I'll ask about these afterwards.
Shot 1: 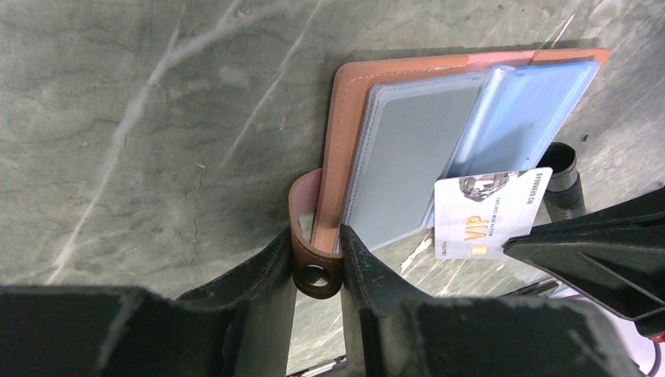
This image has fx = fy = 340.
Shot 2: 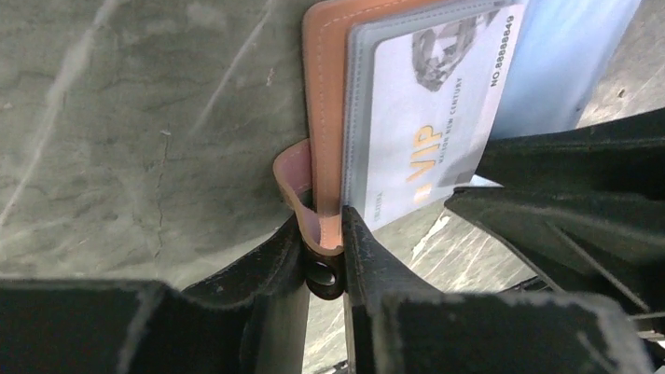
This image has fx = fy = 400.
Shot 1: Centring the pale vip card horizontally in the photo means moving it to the left.
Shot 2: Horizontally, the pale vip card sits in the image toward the right.
